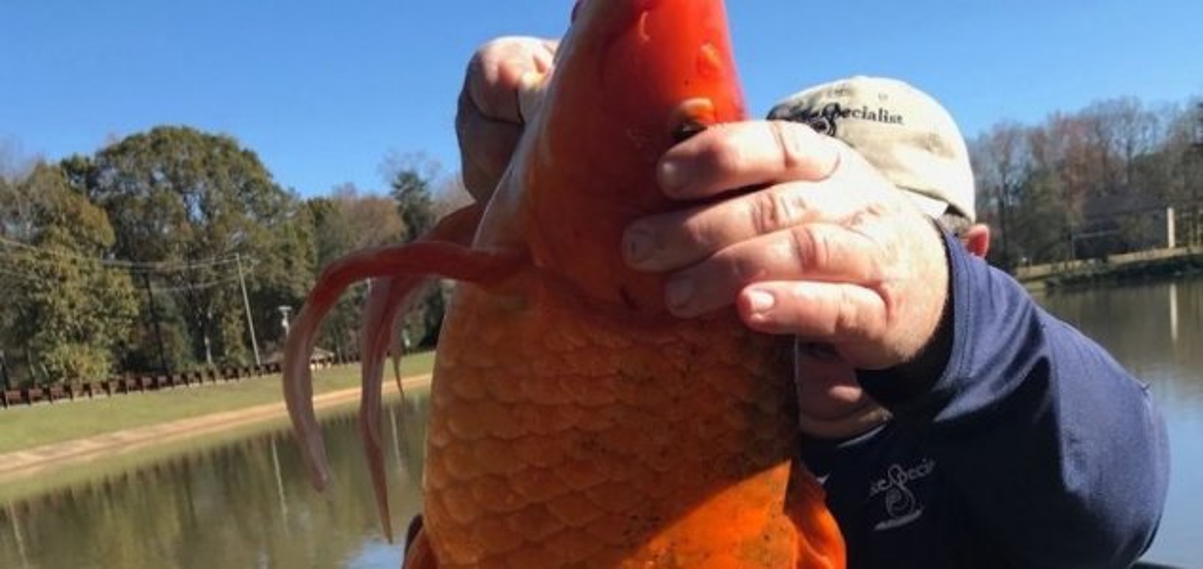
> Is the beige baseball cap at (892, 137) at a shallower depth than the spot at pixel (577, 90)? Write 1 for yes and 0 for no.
0
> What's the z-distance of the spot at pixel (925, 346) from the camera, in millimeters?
1021 millimeters
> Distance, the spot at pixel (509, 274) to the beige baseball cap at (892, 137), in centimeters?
60.7 centimeters
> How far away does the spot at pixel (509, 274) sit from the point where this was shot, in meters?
0.972 meters
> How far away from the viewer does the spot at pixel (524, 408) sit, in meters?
0.965 meters
